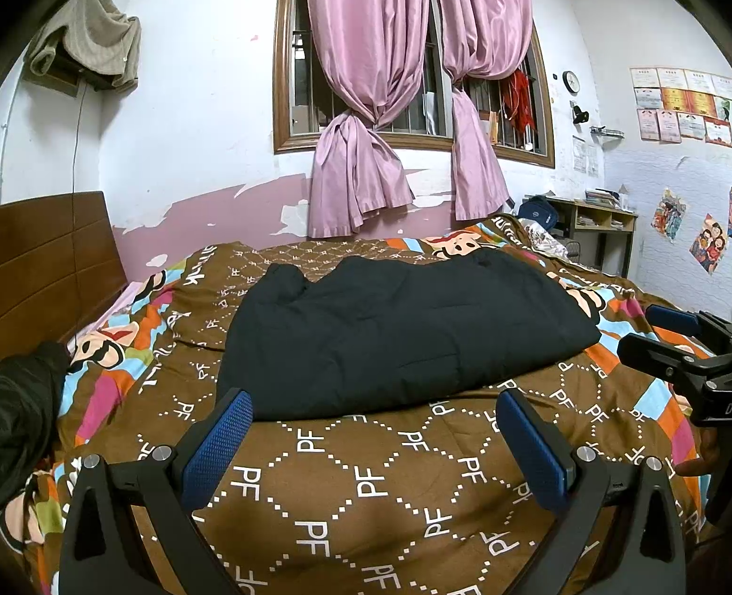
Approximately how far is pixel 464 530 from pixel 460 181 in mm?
1384

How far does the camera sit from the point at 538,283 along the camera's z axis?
45.6 centimetres

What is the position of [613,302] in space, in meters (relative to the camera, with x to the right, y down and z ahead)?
(0.716, 0.010, 0.618)

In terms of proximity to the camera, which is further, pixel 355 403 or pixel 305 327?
pixel 305 327

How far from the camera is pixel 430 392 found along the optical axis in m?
0.34

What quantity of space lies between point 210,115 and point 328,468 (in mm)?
1270

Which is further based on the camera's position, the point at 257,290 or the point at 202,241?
the point at 202,241

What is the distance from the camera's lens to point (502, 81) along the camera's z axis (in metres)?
1.18

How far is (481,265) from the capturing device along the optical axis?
1.716 feet

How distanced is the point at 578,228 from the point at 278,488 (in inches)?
68.20

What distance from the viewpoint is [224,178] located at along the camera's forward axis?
102.1 centimetres

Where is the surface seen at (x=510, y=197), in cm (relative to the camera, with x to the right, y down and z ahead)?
(77.6, -54.1, 136.4)

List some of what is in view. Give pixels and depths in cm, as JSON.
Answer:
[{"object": "large black padded garment", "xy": [393, 334], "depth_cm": 35.7}, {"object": "desk", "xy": [592, 226], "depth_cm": 131.7}]

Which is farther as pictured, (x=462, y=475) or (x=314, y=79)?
(x=314, y=79)

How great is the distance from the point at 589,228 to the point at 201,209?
79.02 inches

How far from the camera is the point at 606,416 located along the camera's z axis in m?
0.29

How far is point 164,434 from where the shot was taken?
0.882 ft

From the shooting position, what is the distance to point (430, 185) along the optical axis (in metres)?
1.30
